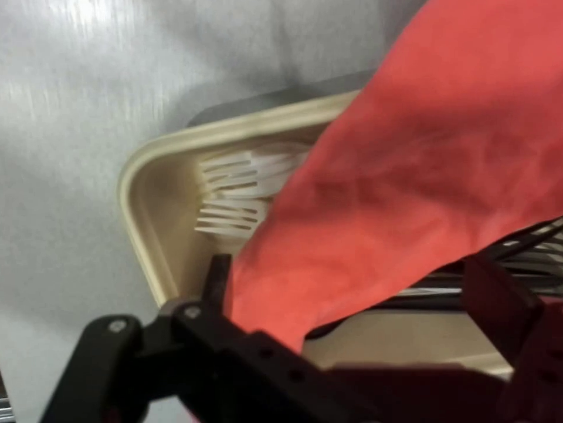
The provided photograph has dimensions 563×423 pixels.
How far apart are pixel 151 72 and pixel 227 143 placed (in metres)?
0.062

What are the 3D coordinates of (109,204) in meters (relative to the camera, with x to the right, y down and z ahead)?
(-0.089, -0.004, 0.219)

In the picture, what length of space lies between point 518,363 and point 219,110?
0.156m

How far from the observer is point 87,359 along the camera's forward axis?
0.094 metres

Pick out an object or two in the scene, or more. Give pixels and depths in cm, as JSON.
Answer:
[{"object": "beige tray", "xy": [161, 200], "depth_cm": 17.8}]

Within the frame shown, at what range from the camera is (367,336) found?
9.51 inches

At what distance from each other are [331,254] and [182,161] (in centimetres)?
7.4

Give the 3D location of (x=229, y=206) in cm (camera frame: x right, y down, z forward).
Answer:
(-2.5, -0.2, 20.6)

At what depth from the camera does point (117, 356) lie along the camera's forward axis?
95 mm

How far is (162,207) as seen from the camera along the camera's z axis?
18.0 cm

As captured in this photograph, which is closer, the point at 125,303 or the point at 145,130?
the point at 145,130

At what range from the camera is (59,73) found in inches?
7.44

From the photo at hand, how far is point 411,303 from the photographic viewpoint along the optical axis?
0.243 meters

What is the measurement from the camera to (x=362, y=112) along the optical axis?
0.149 meters

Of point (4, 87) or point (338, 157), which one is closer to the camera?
point (338, 157)

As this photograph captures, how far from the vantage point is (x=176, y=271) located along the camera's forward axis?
7.50 inches

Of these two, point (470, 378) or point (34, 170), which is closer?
point (470, 378)

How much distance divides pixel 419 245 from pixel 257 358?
110mm
